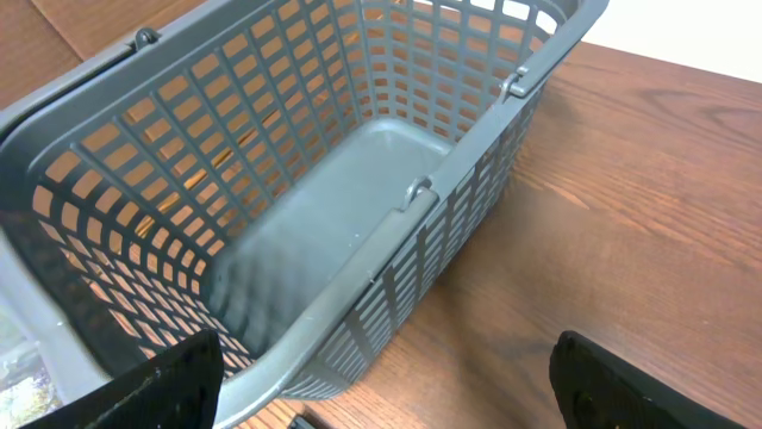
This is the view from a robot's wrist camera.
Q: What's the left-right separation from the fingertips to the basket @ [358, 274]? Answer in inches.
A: left: 0.4 inches
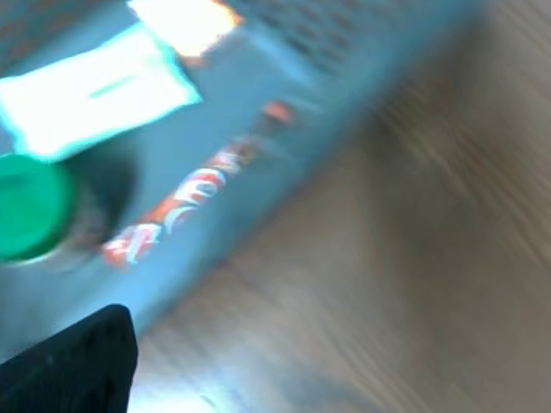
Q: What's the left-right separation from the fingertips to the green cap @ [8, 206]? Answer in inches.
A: left: 8.1 inches
